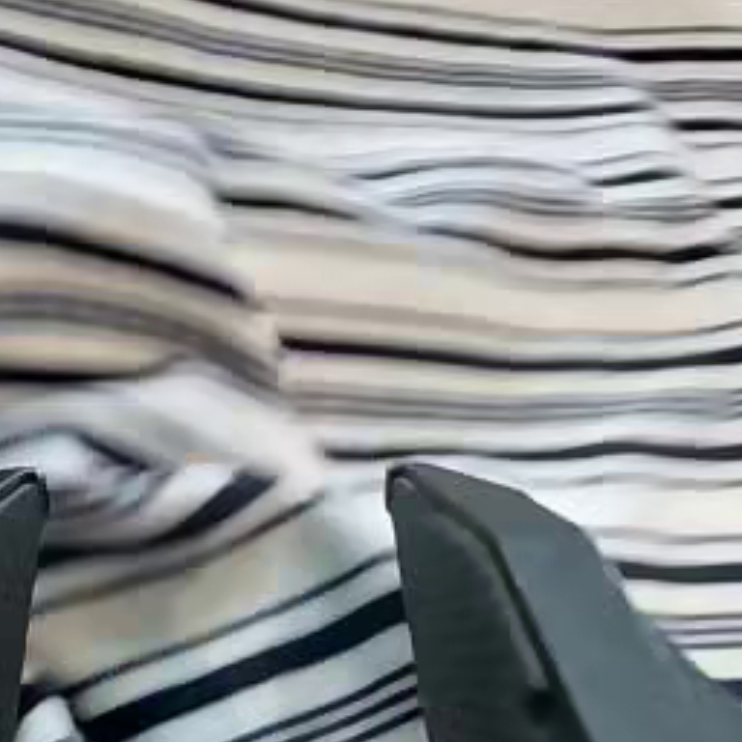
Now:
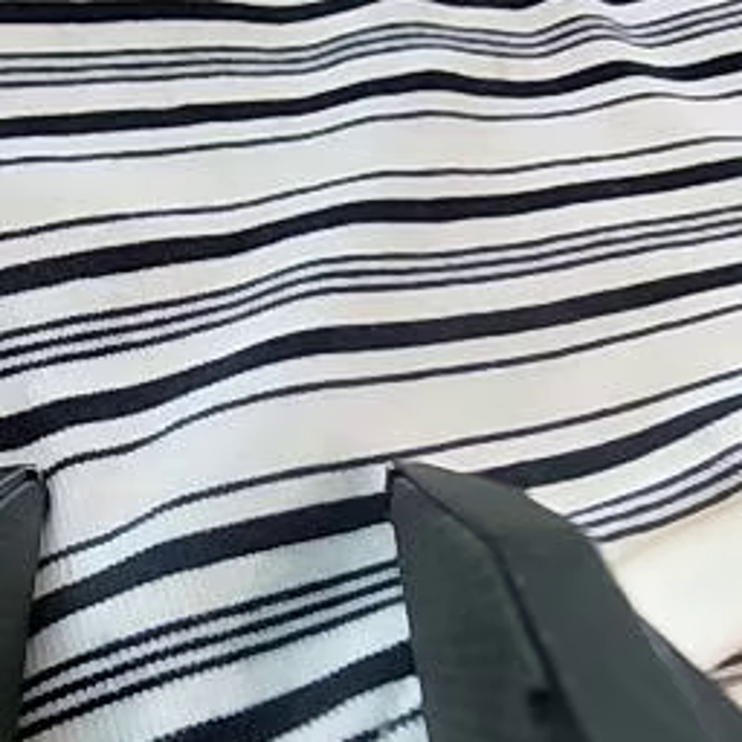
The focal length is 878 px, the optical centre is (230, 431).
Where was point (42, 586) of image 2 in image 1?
on the gripper
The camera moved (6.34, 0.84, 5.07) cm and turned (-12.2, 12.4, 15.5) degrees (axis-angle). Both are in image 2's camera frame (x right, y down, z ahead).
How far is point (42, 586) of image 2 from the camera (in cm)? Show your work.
In image 1: it moves with the camera, so can't triangulate
Estimated depth ≈ 9.3 cm
